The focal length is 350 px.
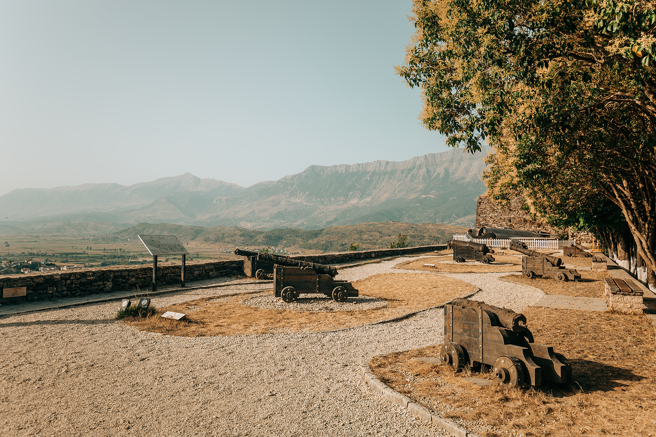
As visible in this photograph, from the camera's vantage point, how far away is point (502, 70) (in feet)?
20.6

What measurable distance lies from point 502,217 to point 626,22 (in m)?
33.9

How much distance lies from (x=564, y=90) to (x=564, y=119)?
0.59 meters

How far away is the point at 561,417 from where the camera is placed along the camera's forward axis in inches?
137

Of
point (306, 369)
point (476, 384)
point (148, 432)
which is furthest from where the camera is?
point (306, 369)

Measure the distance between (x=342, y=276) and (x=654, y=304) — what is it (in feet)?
33.3

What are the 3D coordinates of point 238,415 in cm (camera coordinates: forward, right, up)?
(380, -97, -213)

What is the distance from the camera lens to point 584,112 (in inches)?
252

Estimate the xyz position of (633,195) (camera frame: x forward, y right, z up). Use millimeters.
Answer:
(9594, 8348, 630)

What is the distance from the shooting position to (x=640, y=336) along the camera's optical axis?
20.4ft

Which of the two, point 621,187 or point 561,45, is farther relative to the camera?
point 621,187

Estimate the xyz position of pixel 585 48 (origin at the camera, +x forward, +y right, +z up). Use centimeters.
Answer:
(617, 452, 299)

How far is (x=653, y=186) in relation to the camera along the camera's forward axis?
823 centimetres

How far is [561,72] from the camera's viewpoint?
6.13 meters

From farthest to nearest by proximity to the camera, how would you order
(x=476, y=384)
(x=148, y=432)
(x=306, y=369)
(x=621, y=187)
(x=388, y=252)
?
(x=388, y=252)
(x=621, y=187)
(x=306, y=369)
(x=476, y=384)
(x=148, y=432)

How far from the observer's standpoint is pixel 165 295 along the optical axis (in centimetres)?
1064

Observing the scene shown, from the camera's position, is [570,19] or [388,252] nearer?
[570,19]

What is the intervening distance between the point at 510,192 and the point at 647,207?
33.9 ft

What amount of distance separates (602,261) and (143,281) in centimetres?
1987

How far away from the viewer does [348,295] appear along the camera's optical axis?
1005cm

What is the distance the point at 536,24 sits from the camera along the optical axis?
20.5 feet

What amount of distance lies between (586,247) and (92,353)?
110ft

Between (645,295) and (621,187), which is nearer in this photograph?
(645,295)
